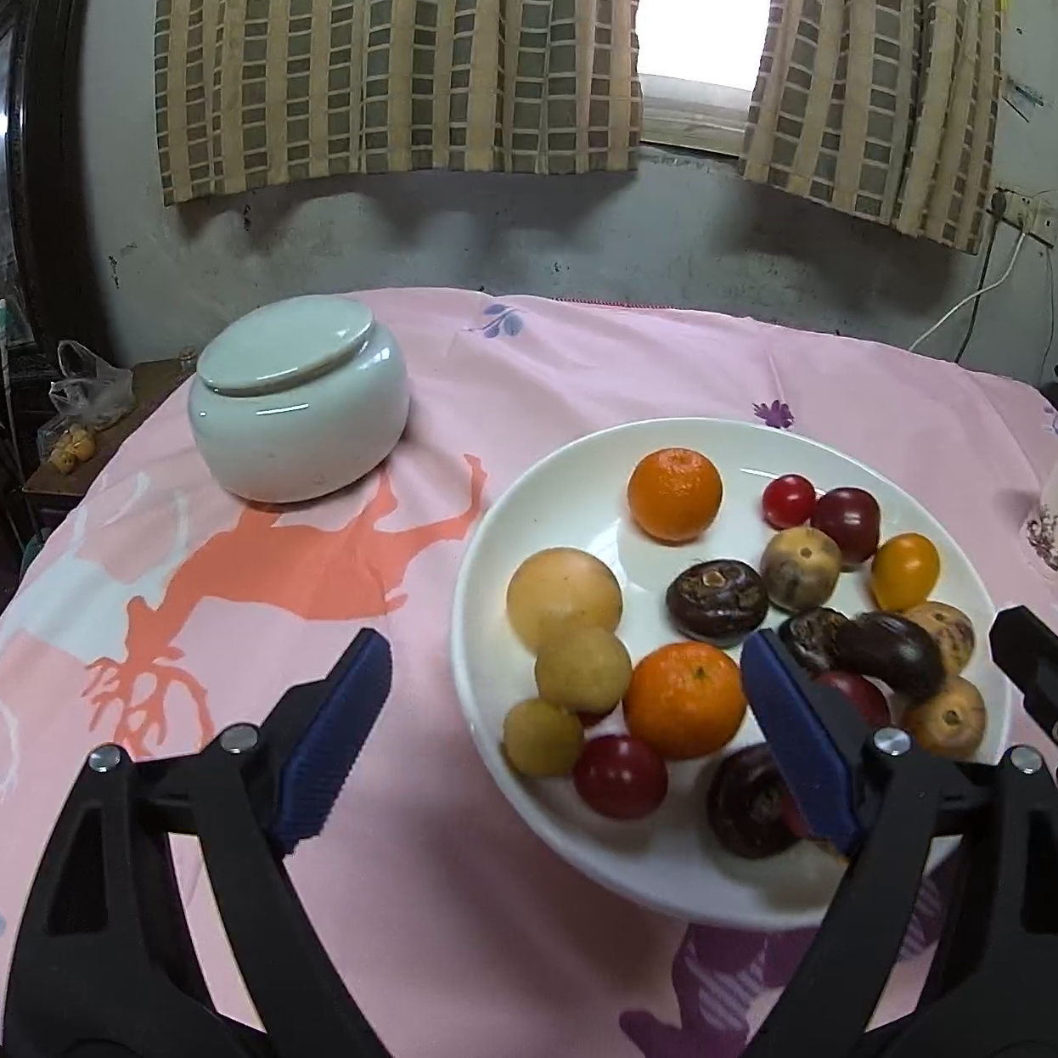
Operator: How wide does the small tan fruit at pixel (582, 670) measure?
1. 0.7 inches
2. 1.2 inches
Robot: 2.
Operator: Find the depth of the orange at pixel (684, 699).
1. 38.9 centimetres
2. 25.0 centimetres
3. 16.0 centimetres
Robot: 3.
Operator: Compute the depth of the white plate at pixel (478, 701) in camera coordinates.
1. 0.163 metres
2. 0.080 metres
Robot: 1.
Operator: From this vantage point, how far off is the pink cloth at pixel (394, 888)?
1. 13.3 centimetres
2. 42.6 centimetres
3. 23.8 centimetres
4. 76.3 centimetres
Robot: 1.
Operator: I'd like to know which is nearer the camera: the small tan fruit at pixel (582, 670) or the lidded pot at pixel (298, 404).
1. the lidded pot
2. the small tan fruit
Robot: 2.
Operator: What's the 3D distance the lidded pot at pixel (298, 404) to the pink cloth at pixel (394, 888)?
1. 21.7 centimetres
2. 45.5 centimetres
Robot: 1.
